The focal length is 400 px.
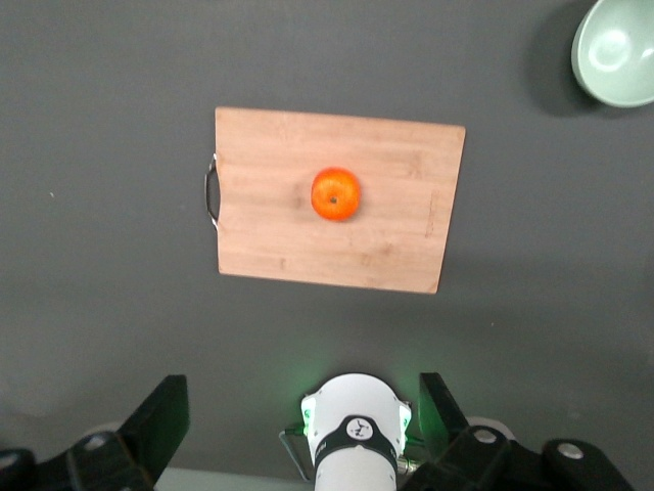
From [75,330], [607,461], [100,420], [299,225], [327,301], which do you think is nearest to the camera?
[607,461]

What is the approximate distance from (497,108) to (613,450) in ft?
2.016

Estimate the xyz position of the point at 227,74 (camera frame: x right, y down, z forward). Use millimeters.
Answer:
(-135, -231, 518)

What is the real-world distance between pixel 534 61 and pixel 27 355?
906 mm

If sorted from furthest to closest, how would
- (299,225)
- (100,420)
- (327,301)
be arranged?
(100,420)
(327,301)
(299,225)

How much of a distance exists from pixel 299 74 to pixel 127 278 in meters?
0.407

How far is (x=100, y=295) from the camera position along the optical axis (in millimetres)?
634

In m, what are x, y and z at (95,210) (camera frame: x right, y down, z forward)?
(-0.351, -0.059, 0.588)

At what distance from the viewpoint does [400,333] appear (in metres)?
0.626

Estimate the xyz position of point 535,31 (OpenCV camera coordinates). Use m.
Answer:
(0.253, -0.268, 0.482)

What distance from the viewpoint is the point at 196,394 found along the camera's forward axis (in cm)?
68.6

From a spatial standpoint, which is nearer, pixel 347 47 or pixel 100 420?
pixel 347 47

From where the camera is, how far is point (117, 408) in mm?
706

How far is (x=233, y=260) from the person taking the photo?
0.593m

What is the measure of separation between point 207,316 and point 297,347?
153 mm

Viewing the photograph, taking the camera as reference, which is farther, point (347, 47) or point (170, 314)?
point (170, 314)

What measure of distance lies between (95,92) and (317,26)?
0.313 m

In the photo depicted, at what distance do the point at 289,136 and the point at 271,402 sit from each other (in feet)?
1.460

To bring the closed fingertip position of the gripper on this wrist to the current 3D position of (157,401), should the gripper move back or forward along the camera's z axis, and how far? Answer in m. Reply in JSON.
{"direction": "back", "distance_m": 0.037}

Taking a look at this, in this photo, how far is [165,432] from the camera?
12.9 cm

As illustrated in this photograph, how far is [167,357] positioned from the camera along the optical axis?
665mm

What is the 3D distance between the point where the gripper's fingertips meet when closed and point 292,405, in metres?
0.561

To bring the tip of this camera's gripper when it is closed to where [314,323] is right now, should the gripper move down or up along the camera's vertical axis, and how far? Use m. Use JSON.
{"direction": "down", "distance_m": 0.055}

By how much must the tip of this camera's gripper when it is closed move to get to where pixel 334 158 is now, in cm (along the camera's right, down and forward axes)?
(1.7, -18.6, 36.9)

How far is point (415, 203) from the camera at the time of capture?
0.546m

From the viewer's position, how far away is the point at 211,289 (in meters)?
0.620

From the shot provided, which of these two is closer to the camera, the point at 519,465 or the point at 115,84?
the point at 519,465
